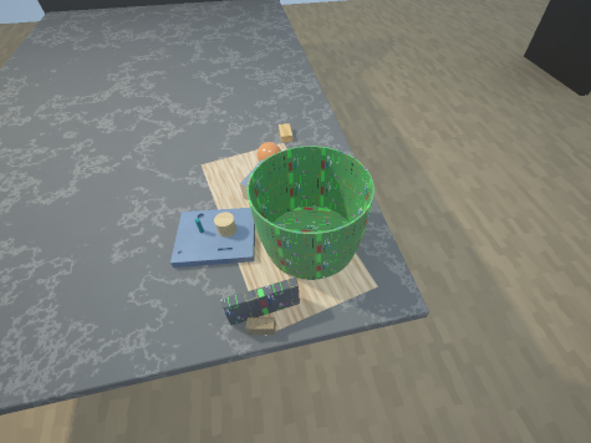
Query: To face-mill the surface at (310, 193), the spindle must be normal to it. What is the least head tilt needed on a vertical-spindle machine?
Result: roughly 82°
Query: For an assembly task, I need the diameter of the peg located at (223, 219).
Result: roughly 42 mm
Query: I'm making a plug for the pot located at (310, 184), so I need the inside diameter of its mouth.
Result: roughly 230 mm
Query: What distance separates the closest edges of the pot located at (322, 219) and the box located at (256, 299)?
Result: roughly 28 mm
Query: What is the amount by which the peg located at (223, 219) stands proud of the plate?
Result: roughly 37 mm
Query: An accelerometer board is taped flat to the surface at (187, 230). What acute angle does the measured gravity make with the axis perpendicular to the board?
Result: roughly 0°
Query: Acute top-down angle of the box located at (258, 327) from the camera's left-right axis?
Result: roughly 3°
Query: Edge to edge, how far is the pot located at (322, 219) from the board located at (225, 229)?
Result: roughly 22 mm
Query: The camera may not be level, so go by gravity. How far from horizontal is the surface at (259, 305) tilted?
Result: roughly 90°
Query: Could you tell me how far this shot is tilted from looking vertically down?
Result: roughly 41°
